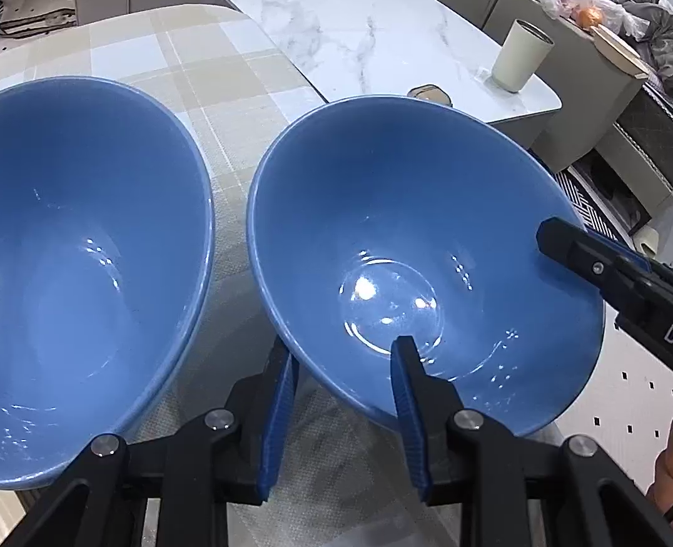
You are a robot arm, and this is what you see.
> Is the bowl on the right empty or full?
It is empty
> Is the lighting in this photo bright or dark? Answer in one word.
Bright
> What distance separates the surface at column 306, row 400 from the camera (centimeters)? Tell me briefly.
It's roughly 22 centimeters from the lens.
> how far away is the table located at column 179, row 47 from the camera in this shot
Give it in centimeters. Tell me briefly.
It's 35 centimeters away.
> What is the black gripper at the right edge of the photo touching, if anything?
It is touching the rim of a blue bowl.
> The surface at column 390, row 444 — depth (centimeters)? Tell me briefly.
The surface at column 390, row 444 sits about 21 centimeters away.
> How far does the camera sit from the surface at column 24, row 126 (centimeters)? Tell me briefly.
It's 15 centimeters away.
